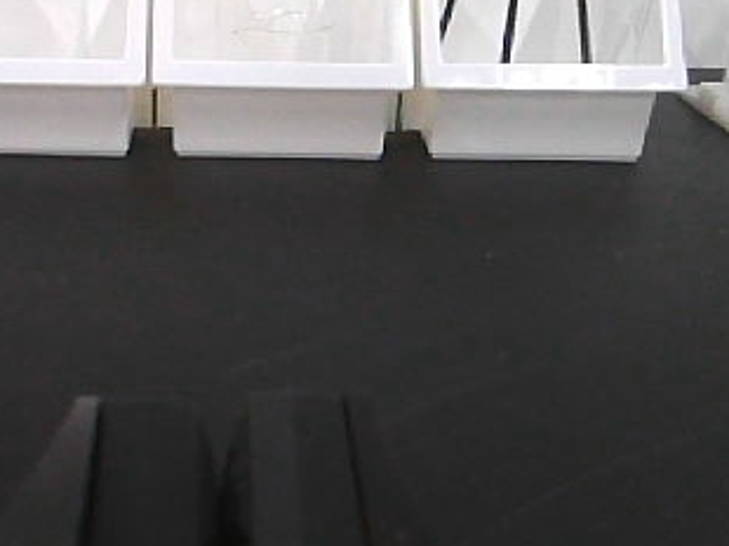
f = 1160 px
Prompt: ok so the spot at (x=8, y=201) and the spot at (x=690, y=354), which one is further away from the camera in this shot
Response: The spot at (x=8, y=201).

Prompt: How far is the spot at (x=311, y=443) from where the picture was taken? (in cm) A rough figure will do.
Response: 10 centimetres.

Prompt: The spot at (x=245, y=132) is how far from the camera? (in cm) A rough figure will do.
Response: 69 centimetres.

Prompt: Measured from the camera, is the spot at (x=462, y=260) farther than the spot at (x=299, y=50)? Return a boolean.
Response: False

